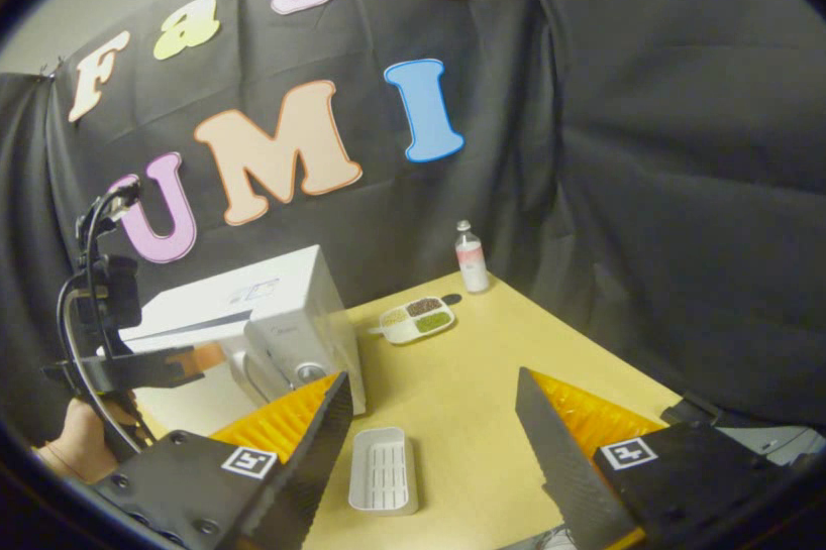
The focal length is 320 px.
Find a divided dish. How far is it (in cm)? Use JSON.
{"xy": [417, 319], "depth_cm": 68.8}
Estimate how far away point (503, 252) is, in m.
0.93
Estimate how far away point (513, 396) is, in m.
0.42
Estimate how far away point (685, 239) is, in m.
0.59
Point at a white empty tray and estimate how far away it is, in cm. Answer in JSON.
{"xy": [383, 472], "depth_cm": 31.6}
